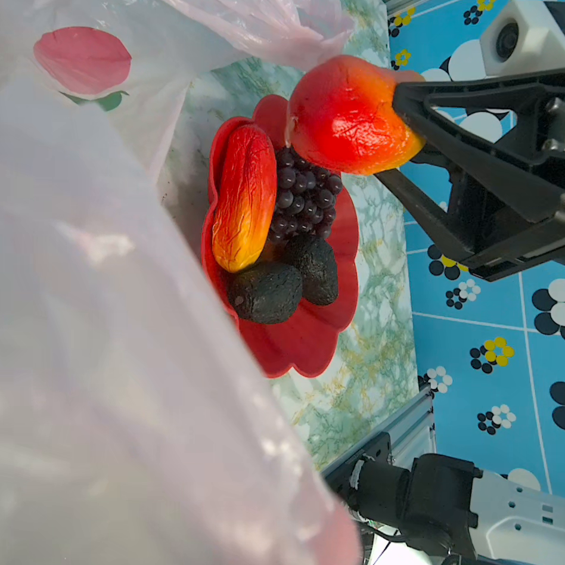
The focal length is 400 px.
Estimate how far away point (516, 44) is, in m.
0.23
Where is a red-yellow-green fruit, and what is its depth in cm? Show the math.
Position in the image: (345, 120)
Edge pixels: (286, 111), (400, 117)
Size in pixels = √((400 - 286)² + (117 - 111)²) = 114 px
Real size ≈ 5.3 cm
Distance = focal length · real size / size in pixels = 400 · 5.3 / 114 = 18.6 cm
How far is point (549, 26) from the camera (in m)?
0.22
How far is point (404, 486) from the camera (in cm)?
48.5
